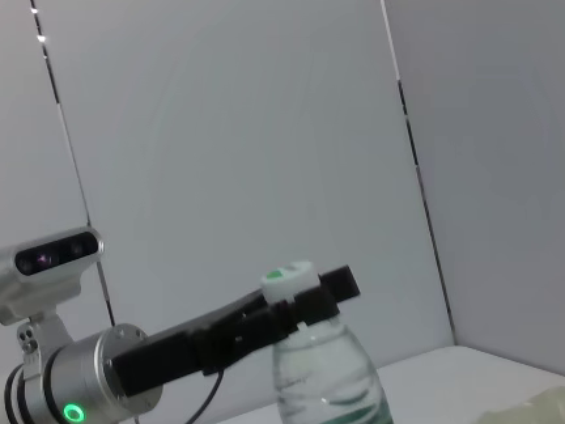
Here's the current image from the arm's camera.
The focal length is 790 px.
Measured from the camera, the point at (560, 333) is 79.9cm away.
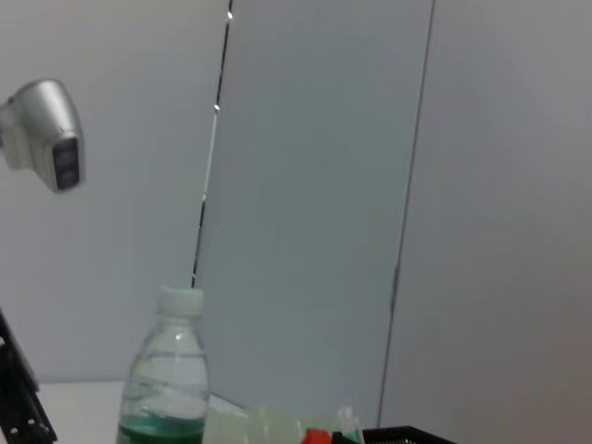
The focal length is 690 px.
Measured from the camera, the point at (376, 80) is 78.4cm away.
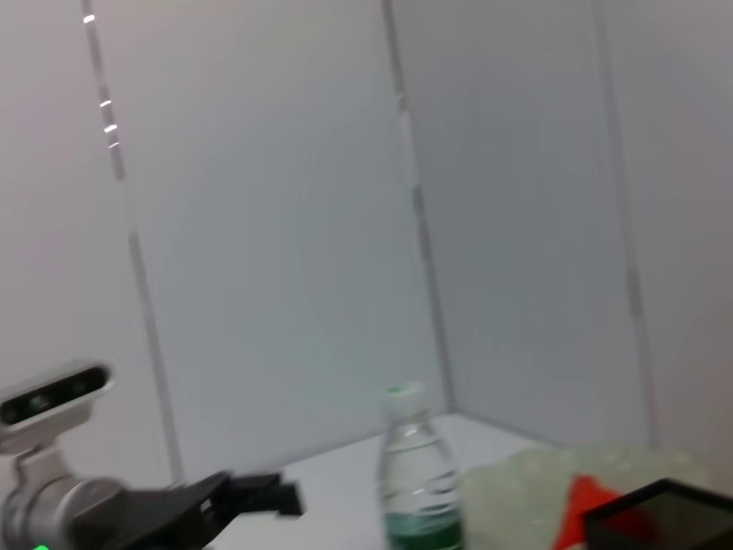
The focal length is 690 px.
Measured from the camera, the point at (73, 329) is 85.3cm away.
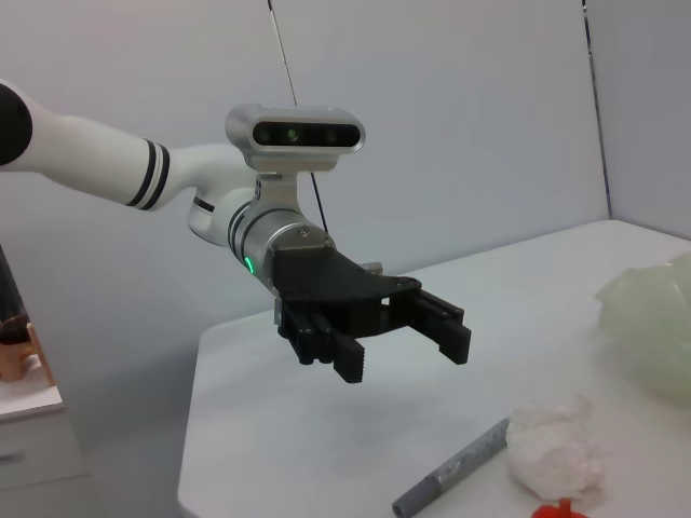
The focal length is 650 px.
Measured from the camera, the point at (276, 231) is 46.2cm away.
